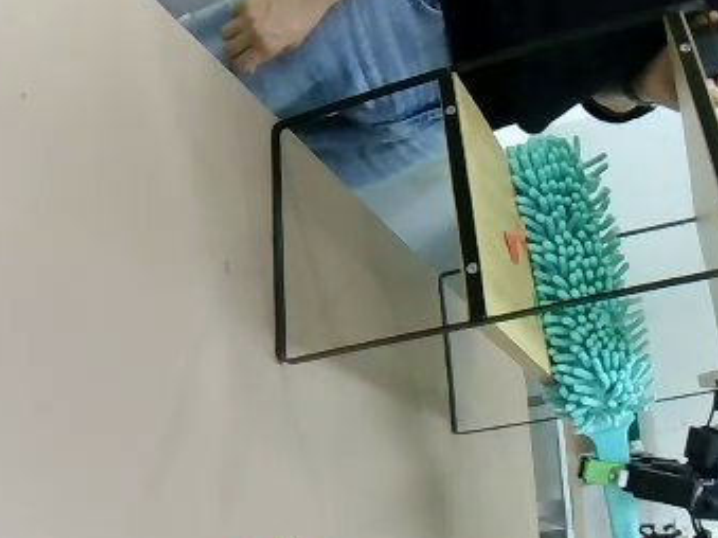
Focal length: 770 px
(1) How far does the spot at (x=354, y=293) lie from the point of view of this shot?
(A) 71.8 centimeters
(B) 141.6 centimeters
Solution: A
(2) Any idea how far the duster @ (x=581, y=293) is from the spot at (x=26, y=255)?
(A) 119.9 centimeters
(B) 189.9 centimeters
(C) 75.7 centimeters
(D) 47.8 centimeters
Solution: D
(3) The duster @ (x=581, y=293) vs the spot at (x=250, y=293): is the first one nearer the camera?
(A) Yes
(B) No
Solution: B
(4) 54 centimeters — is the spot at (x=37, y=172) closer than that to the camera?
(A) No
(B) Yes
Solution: B
